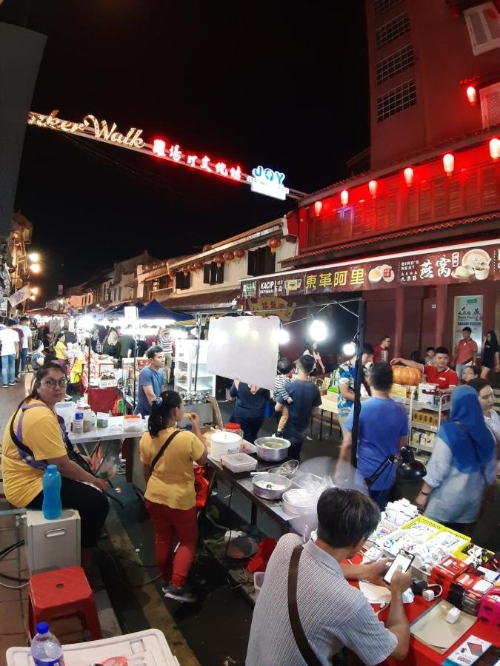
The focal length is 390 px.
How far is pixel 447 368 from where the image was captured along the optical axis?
833 cm

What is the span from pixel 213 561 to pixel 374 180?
38.6 feet

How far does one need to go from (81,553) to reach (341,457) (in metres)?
2.87

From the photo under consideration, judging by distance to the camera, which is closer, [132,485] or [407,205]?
[132,485]

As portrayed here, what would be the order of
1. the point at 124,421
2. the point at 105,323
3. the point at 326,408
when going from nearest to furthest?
1. the point at 124,421
2. the point at 326,408
3. the point at 105,323

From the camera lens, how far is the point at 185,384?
13.3 m

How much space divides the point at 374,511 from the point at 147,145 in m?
11.6

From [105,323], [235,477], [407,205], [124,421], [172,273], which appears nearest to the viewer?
[235,477]

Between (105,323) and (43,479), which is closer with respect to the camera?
(43,479)

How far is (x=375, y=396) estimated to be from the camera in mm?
4254

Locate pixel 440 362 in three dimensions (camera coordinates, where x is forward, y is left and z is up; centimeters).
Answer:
(834, -408, -63)

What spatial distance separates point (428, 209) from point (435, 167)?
1.15 meters

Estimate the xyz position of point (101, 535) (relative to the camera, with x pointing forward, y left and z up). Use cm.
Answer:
(482, 184, -251)

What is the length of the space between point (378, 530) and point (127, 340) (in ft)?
34.3

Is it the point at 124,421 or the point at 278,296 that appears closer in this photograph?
the point at 124,421

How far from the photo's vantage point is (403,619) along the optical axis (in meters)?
2.07

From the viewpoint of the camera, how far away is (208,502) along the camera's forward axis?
5.53 meters

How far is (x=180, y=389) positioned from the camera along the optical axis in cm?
1300

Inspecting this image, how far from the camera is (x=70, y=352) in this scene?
1496cm

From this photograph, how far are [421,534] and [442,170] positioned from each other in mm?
10651

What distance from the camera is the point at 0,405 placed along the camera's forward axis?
403 inches

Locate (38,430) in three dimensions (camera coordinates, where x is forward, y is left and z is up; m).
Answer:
(3.45, 1.88, -0.86)

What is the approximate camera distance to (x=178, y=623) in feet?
11.4
